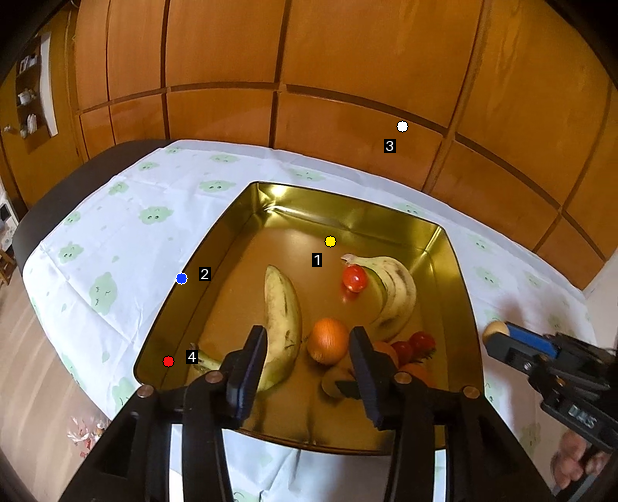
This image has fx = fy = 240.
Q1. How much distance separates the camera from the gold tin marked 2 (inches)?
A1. 7.2

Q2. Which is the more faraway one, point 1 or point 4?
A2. point 1

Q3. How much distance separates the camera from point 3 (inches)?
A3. 15.5

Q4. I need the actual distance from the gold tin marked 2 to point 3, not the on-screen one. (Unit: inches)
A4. 18.8

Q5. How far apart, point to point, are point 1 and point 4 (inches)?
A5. 9.4

